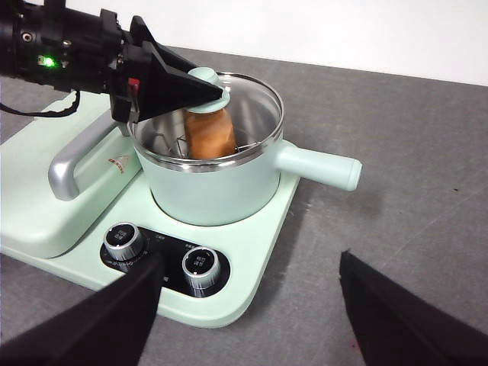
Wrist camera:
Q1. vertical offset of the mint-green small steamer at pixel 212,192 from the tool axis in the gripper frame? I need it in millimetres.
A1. The gripper's vertical error to the mint-green small steamer at pixel 212,192, expressed in its own frame, is 55 mm down.

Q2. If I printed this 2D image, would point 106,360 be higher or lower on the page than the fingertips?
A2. In the 2D image, point 106,360 appears lower than the fingertips.

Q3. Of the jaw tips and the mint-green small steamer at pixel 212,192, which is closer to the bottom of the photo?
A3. The jaw tips are closer to the bottom edge than the mint-green small steamer at pixel 212,192.

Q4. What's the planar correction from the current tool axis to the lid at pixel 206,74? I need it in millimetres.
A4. In the gripper frame, pointing the fingers straight at the lid at pixel 206,74 calls for a shift of 42 mm to the left and 50 mm up.

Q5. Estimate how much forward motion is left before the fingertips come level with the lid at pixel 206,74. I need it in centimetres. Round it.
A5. The lid at pixel 206,74: 23 cm.

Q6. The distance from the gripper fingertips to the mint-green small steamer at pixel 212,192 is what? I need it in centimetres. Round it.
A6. Around 21 cm to the mint-green small steamer at pixel 212,192.

